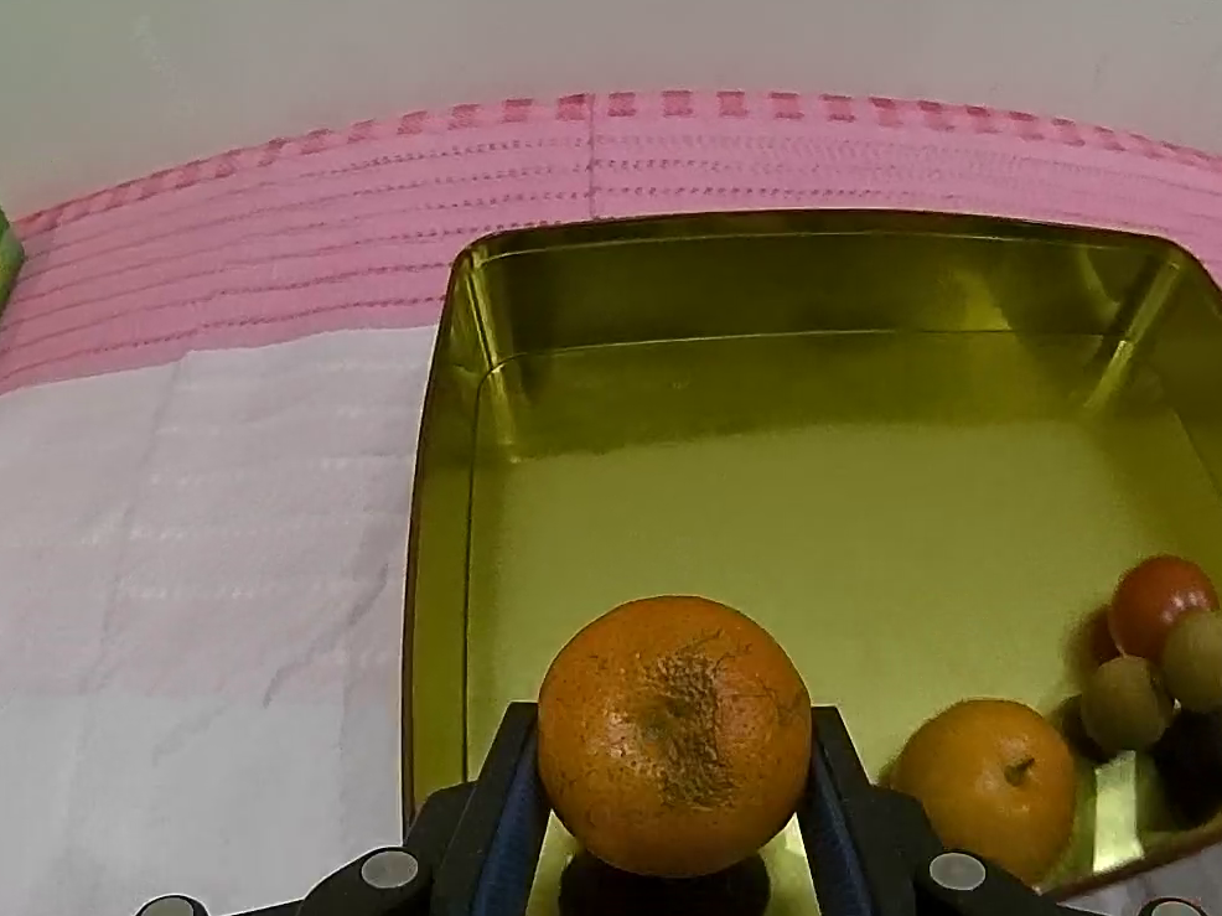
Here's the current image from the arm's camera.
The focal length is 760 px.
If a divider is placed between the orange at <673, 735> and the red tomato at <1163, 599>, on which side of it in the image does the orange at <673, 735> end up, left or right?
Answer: Left
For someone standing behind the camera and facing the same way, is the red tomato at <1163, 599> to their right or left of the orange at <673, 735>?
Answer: Right
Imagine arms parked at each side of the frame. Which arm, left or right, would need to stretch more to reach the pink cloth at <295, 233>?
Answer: Right
